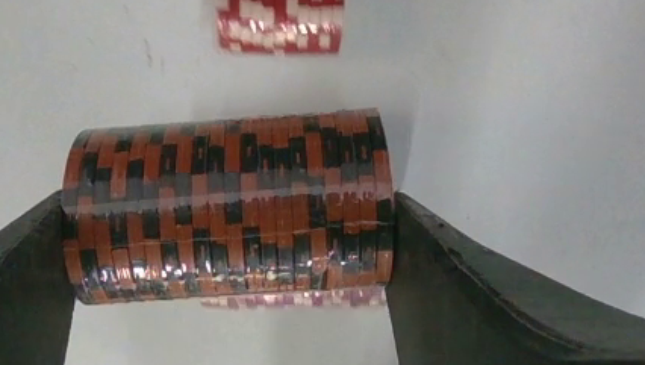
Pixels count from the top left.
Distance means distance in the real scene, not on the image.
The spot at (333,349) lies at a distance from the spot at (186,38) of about 6in.
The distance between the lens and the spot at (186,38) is 9in.
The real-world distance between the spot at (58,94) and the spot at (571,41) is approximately 7in.
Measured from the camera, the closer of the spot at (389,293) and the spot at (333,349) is the spot at (389,293).
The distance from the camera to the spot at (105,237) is 5in.
